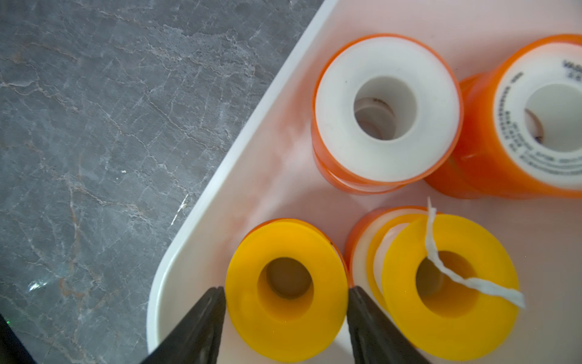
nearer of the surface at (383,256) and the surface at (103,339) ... The surface at (383,256).
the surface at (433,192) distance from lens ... 14 cm.
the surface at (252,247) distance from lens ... 10 cm.
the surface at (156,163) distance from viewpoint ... 17 cm.
